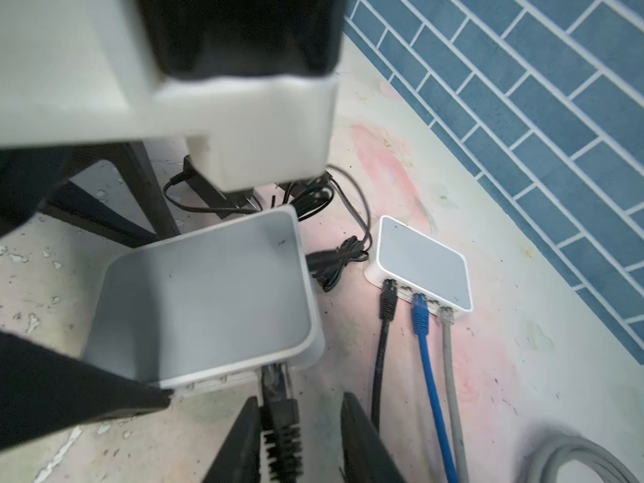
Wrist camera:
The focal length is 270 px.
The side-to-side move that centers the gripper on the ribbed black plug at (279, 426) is 0.5 centimeters left.
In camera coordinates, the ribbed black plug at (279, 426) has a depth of 9.4 centimeters.
